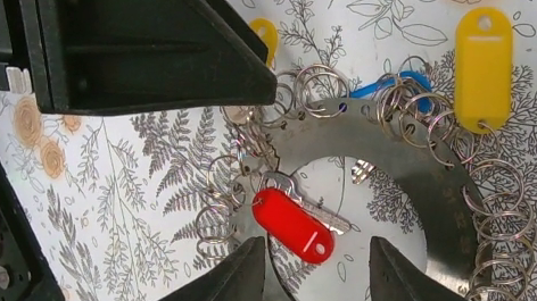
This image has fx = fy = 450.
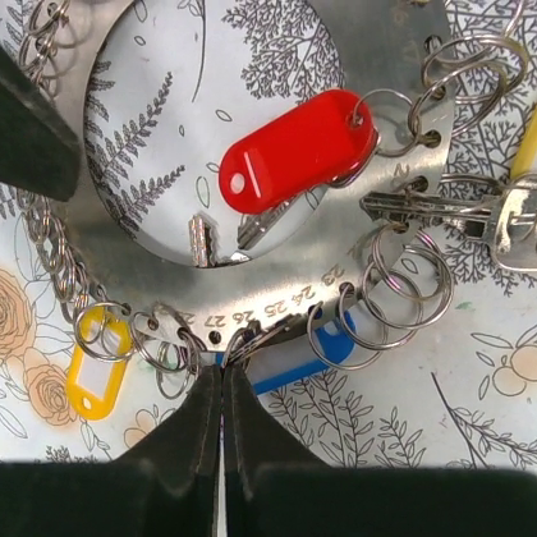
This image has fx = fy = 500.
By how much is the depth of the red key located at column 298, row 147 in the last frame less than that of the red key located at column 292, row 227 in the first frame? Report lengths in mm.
90 millimetres
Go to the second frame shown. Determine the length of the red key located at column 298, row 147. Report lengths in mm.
47 millimetres
